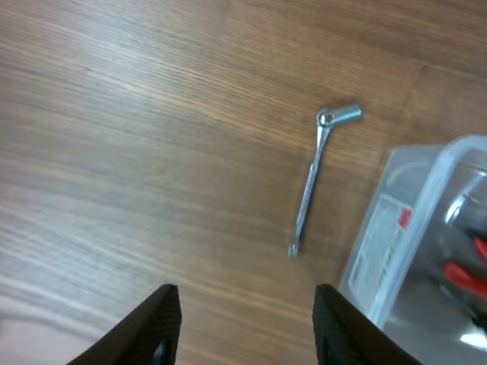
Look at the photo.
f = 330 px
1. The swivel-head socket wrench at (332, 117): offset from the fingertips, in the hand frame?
Right by 67 millimeters, up by 3 millimeters and forward by 193 millimeters
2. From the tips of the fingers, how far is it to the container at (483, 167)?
281 millimeters
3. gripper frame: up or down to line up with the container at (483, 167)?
Down
